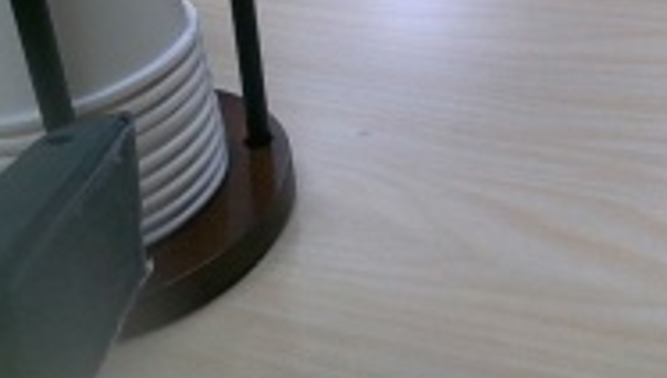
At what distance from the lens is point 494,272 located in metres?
0.190

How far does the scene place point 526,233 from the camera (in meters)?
0.201

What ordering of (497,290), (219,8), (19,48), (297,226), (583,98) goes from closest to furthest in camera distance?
(19,48) → (497,290) → (297,226) → (583,98) → (219,8)

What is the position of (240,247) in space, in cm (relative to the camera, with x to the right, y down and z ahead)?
(-2.3, 1.4, 19.5)

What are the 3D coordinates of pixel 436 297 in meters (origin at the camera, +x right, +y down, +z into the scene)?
(0.025, 0.025, 0.186)

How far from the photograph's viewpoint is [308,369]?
0.174m

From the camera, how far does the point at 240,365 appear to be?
0.177 metres

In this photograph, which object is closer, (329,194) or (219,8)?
(329,194)

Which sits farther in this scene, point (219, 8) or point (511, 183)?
point (219, 8)

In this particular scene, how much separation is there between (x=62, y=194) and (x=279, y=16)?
0.850 ft

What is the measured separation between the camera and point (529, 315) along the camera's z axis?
17.9cm

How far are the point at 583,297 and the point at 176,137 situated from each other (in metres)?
0.103

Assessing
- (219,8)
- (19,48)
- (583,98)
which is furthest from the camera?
(219,8)

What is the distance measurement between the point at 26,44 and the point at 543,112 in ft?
0.522

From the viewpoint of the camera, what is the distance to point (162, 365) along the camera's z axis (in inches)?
7.06

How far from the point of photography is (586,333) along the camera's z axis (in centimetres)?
17.2

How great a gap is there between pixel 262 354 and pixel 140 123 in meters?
0.059

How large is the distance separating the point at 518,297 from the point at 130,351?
91 millimetres

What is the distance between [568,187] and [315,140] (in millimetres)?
80

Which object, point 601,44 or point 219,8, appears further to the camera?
point 219,8

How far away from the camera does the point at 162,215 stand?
193mm

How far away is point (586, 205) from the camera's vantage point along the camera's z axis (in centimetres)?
20.6

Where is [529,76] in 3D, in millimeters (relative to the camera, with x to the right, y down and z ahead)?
(68, -39, 264)
